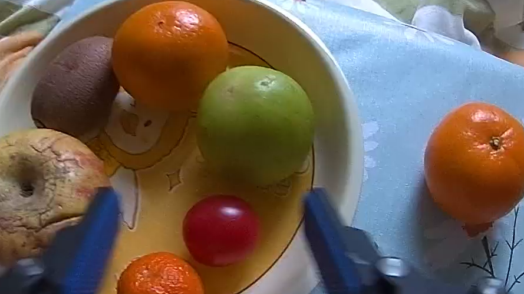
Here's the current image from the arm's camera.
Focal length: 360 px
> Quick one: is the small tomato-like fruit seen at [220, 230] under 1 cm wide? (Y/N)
N.
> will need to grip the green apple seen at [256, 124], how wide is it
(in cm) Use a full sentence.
Measured across, the green apple seen at [256, 124] comes to 5.0 cm.
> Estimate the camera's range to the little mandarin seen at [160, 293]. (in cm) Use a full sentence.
The estimated depth of the little mandarin seen at [160, 293] from the camera is 12.5 cm.
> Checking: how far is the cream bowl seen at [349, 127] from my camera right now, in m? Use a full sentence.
The cream bowl seen at [349, 127] sits 0.146 m from the camera.
